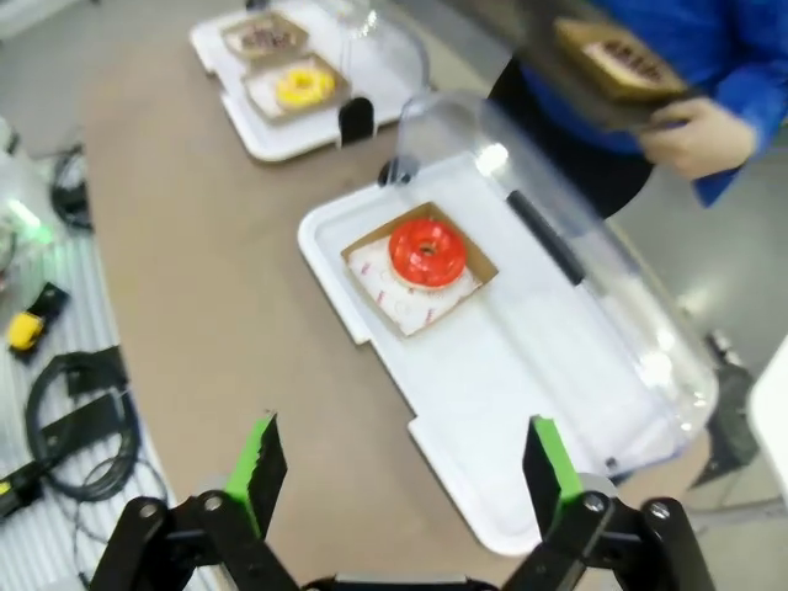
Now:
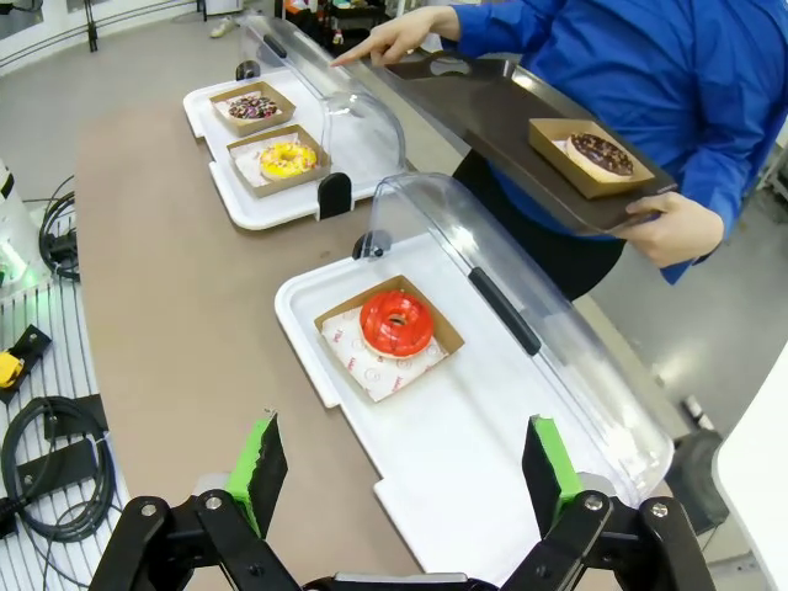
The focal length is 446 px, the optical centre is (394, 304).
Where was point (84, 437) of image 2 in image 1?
[107, 391]
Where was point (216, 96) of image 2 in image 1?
[225, 30]
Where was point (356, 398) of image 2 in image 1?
[387, 332]
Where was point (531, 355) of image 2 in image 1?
[574, 284]
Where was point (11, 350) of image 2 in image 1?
[30, 310]
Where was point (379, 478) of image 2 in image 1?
[413, 416]
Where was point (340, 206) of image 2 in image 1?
[362, 132]
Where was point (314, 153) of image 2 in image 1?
[332, 79]
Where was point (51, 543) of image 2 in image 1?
[79, 504]
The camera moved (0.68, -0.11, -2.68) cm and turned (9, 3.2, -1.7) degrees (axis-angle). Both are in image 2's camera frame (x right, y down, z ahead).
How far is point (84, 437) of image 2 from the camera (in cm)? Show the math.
Match in image 1: (107, 391)
Lens distortion: too large to triangulate
Depth ≈ 54.1 cm
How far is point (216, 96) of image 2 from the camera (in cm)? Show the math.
Match in image 1: (225, 30)
Lens distortion: too large to triangulate
Depth ≈ 78.6 cm
